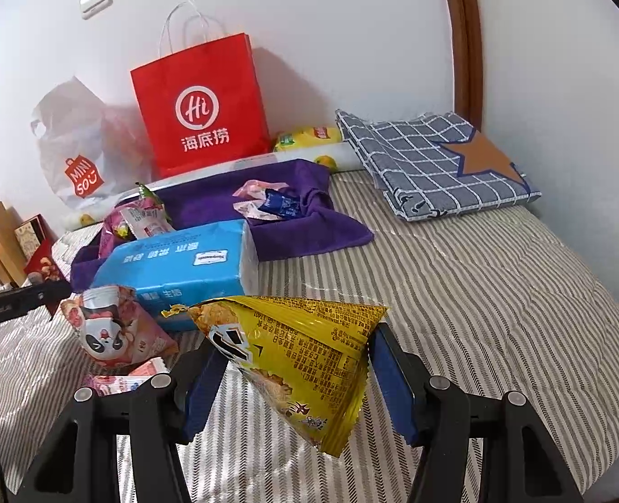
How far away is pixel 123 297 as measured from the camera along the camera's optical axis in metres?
0.16

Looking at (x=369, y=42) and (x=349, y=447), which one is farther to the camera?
(x=369, y=42)

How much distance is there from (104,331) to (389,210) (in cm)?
33.1

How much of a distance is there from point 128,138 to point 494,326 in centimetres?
65.9

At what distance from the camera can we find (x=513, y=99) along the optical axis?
376 mm

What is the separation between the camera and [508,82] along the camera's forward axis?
1.220 feet

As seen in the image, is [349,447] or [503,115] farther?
[503,115]

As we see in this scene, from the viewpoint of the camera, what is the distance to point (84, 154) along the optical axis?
1.277 ft

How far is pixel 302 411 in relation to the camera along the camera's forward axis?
93 mm

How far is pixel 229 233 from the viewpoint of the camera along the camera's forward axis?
232 millimetres

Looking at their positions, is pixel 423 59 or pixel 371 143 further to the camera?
pixel 423 59

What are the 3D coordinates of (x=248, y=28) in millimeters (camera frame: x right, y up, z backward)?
(-118, 449, -420)

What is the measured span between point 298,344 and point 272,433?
0.10 meters

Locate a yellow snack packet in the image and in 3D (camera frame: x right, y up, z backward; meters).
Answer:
[304, 355], at (-0.002, -0.037, -0.096)

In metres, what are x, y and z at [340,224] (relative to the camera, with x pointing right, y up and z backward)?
(0.033, 0.028, -0.289)

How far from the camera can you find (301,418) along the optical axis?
9.3 cm

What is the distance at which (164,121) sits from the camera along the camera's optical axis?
42.8 cm

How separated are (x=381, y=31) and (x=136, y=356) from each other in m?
0.67
